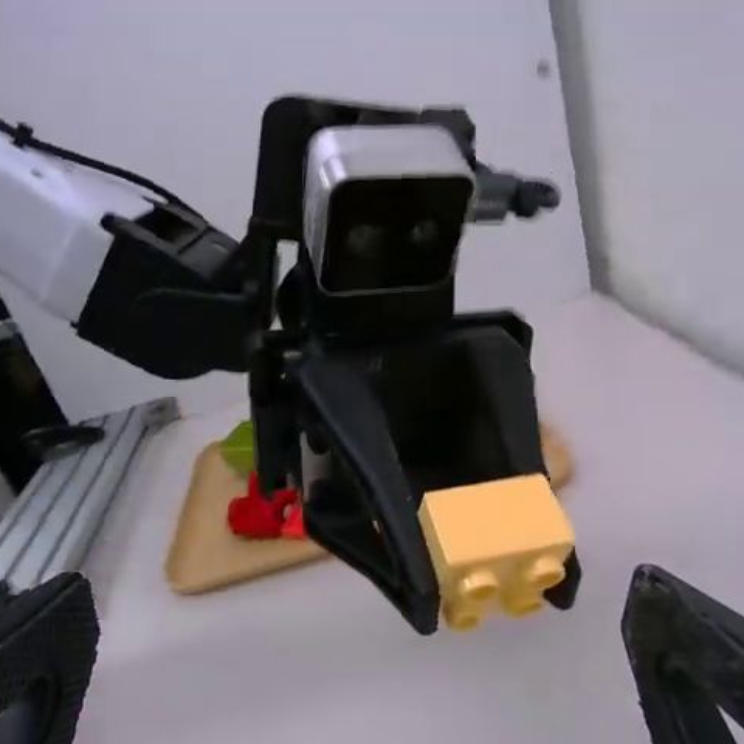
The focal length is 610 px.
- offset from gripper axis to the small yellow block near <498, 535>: right by 1.3 in, down by 0.8 in
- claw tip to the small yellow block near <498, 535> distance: 2.2 in
